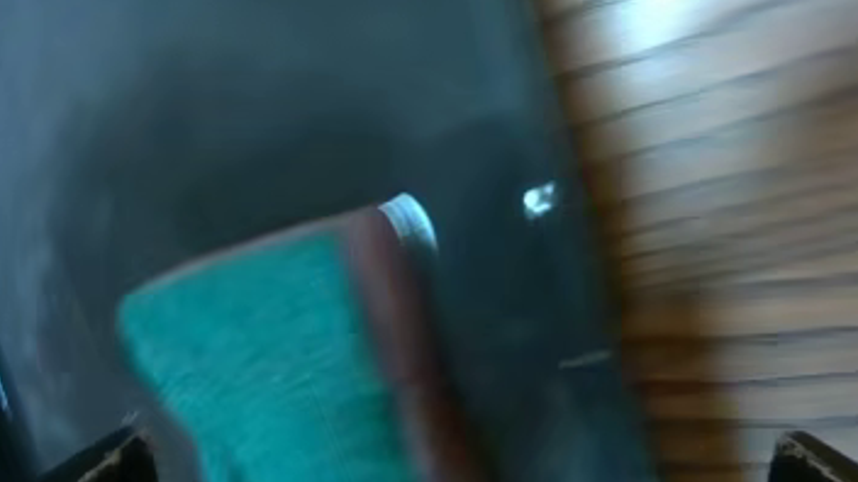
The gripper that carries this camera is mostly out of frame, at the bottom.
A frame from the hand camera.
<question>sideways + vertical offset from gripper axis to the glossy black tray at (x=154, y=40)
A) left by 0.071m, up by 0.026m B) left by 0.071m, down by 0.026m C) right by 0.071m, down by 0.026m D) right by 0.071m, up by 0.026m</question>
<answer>A) left by 0.071m, up by 0.026m</answer>
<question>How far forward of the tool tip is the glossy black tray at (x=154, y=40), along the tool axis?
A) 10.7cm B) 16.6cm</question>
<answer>A) 10.7cm</answer>
